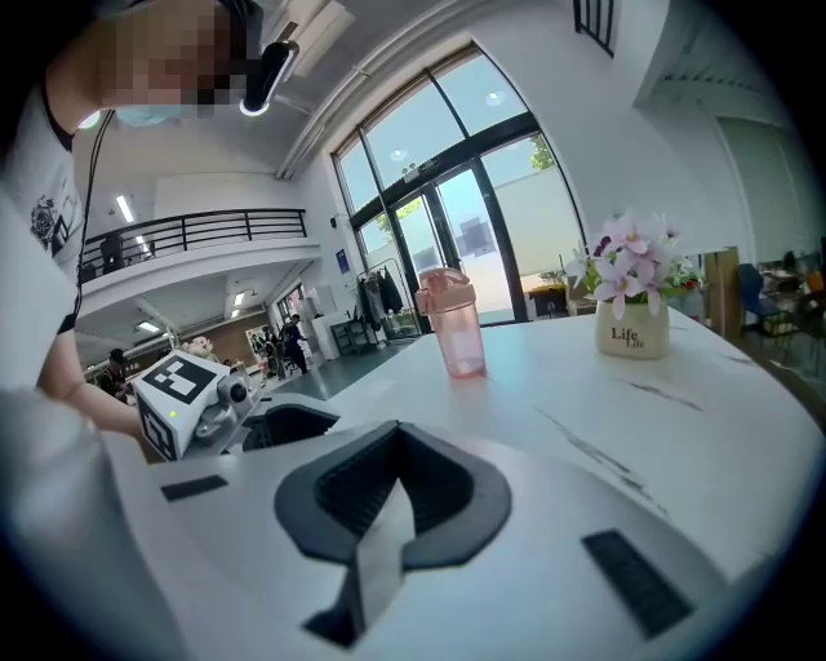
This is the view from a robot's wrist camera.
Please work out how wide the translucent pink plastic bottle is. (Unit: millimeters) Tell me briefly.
70 mm
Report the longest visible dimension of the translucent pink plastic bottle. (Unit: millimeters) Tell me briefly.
Roughly 175 mm.
